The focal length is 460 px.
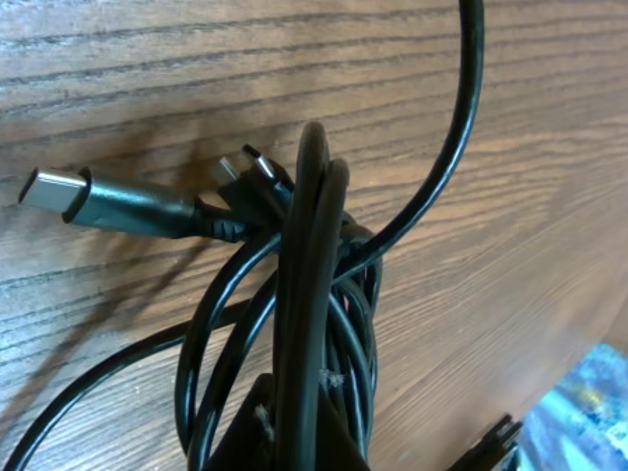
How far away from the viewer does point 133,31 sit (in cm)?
10.1

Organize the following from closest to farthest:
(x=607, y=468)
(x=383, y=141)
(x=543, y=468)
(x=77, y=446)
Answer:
1. (x=77, y=446)
2. (x=383, y=141)
3. (x=607, y=468)
4. (x=543, y=468)

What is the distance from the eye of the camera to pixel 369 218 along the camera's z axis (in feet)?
0.632

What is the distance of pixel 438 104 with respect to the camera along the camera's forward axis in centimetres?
19.1

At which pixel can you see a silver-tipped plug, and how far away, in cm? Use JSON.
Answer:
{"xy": [58, 193], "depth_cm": 10.2}

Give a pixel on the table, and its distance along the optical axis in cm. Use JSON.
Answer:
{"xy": [14, 70], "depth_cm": 8.9}

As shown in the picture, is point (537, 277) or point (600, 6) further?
point (537, 277)

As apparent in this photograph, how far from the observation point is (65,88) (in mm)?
96

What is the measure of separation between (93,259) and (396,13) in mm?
123

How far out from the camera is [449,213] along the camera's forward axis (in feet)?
0.784

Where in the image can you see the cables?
[472, 42]

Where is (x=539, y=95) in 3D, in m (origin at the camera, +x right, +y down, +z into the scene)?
(0.122, -0.076, 0.251)

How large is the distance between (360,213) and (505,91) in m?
0.103

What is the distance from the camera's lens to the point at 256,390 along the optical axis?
8.4 cm

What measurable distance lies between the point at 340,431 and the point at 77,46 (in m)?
0.092

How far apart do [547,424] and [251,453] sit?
3.773 ft

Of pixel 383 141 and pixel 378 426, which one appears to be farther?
pixel 378 426

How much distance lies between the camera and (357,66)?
15.1 cm

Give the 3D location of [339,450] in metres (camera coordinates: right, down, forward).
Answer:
(0.003, 0.030, 0.063)

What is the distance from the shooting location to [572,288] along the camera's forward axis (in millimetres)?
506
